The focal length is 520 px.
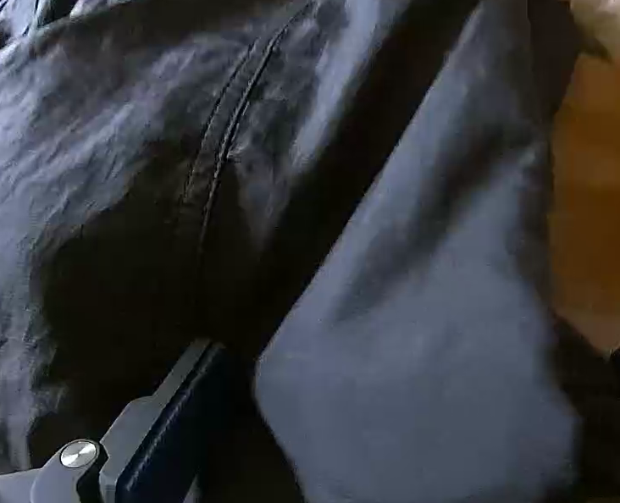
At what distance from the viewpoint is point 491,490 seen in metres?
0.08

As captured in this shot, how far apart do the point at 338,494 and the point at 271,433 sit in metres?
0.02

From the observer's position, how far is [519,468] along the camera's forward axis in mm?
79

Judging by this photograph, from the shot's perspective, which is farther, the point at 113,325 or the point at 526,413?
the point at 113,325

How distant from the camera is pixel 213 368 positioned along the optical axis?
11.0cm

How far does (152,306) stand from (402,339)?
0.06m

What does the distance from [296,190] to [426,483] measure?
0.257ft

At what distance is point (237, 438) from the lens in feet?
0.36

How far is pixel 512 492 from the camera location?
7.8 cm

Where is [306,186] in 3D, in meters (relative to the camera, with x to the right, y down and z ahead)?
(-0.001, -0.017, 0.135)

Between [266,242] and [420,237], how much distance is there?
0.04 meters

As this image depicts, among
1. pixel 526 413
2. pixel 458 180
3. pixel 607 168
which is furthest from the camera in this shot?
pixel 607 168

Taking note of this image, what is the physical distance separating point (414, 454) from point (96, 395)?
3.01 inches

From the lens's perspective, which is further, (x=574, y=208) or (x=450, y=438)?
(x=574, y=208)

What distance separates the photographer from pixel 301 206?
0.13 meters

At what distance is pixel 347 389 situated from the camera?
4.04 inches

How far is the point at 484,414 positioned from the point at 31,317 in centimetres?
10.8

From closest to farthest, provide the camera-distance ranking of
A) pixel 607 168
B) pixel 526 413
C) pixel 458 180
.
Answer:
pixel 526 413 → pixel 458 180 → pixel 607 168

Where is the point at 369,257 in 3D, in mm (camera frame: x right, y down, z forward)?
(13, 1, 113)

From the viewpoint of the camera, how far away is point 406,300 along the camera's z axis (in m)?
0.10

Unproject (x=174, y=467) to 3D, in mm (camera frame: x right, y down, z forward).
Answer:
(-27, 40, 89)

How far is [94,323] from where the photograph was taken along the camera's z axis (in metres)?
0.12

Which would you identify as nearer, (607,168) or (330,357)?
(330,357)
